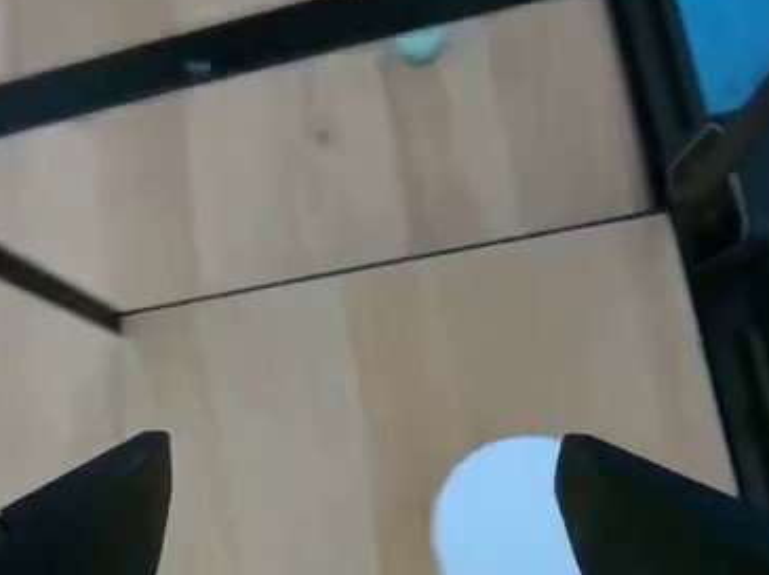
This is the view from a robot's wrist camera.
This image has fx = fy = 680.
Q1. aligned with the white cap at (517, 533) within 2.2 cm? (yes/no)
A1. no

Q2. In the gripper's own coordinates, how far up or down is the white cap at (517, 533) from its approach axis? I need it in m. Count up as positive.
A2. -0.037

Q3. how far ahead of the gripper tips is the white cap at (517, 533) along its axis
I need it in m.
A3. 0.037

